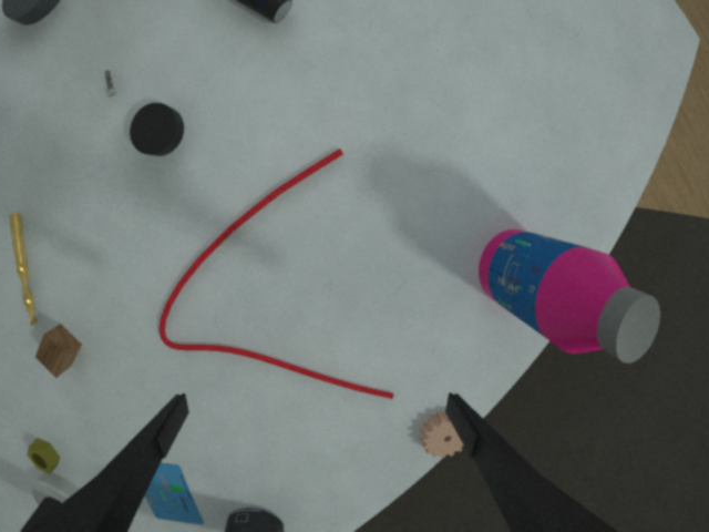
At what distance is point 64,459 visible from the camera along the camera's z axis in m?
0.24

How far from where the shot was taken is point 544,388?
1.993ft

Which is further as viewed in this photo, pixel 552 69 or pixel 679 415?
pixel 679 415

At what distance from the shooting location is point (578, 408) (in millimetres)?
508

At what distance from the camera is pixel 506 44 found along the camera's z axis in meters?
0.20

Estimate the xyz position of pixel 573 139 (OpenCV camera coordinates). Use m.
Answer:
(0.160, -0.091, 0.217)

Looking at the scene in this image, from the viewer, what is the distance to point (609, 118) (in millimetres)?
216

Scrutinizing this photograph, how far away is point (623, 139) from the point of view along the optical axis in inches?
8.67

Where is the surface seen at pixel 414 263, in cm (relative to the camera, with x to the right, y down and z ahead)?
(3.8, -0.2, 22.5)

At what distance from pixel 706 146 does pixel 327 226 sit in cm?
227.0

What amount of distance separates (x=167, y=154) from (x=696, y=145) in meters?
2.23

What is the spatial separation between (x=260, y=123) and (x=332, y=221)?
74 millimetres

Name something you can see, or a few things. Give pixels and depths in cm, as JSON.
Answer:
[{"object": "card", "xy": [172, 495], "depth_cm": 25.2}, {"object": "bottle", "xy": [568, 294], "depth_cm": 14.1}, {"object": "gear", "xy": [439, 436], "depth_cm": 24.2}, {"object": "bolt", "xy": [110, 84], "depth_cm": 17.5}, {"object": "cap", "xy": [156, 130], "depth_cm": 17.9}, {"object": "block", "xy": [58, 350], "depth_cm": 19.1}]

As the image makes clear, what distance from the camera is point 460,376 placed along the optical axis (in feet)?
0.81

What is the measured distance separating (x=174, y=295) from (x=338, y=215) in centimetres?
11.7

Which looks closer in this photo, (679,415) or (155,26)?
(155,26)

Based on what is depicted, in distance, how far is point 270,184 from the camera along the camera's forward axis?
0.676ft
